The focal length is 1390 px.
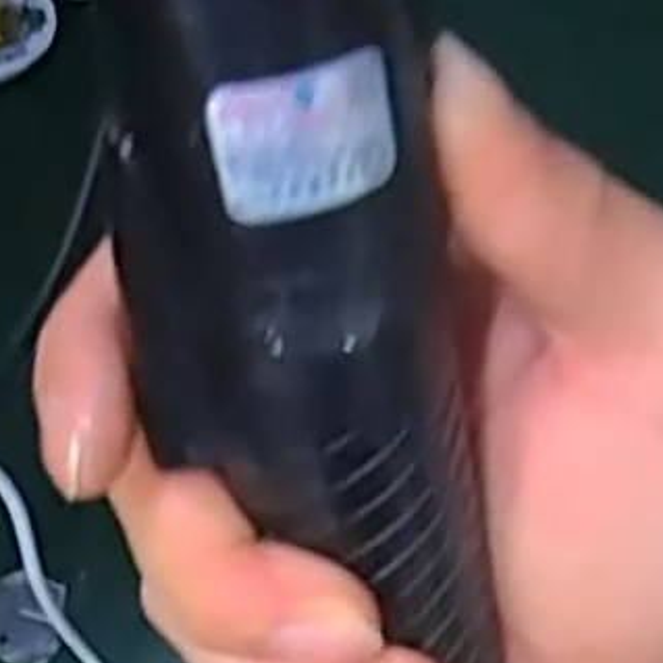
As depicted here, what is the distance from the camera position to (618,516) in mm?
210

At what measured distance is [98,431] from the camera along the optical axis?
0.186m

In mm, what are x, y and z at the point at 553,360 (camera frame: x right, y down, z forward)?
(33, 4, 208)

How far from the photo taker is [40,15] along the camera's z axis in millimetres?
511

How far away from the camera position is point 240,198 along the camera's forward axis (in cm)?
16.5

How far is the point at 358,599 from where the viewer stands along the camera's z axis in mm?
199

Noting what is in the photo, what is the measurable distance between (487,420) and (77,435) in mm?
66

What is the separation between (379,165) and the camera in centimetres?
16.8

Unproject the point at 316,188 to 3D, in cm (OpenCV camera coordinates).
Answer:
(-0.2, -1.7, 16.5)

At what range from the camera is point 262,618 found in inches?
7.79

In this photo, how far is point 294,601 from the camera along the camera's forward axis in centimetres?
19.7

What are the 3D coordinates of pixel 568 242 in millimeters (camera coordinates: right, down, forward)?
(31, -12, 186)

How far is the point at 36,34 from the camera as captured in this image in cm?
51.2
